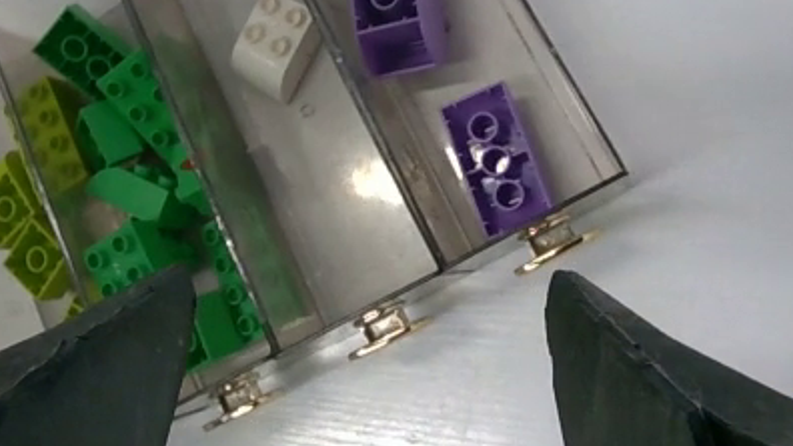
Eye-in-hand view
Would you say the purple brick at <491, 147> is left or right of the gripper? For alignment with the purple brick at <491, 147>, the direction of travel is right.
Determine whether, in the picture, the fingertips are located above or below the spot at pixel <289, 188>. The fingertips appear below the spot at pixel <289, 188> in the picture.
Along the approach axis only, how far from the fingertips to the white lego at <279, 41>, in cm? Counting only the direction the gripper points, the white lego at <279, 41> is ahead of the jaw tips by 21.9 centimeters.
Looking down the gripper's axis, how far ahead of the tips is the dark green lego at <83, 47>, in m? The along-axis distance from the fingertips to the dark green lego at <83, 47> works out to 0.243 meters.
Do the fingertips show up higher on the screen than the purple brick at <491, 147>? No.
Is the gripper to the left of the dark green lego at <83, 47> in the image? No
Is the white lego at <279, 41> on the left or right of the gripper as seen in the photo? In the photo, the white lego at <279, 41> is found to the left of the gripper.
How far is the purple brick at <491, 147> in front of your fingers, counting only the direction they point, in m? The approach-axis offset between the TCP and the purple brick at <491, 147> is 0.154 meters.
